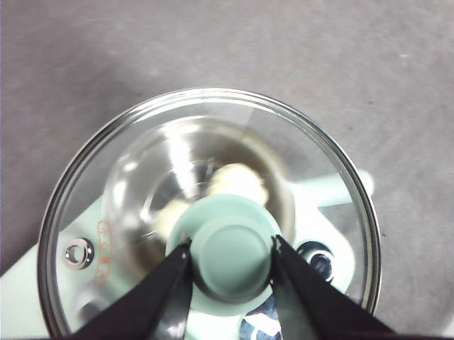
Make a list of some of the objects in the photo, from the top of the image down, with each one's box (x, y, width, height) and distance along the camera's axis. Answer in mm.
1. stainless steel bowl: [102, 116, 192, 162], 184 mm
2. white egg: [206, 164, 63, 41], 190 mm
3. white egg: [153, 199, 36, 42], 189 mm

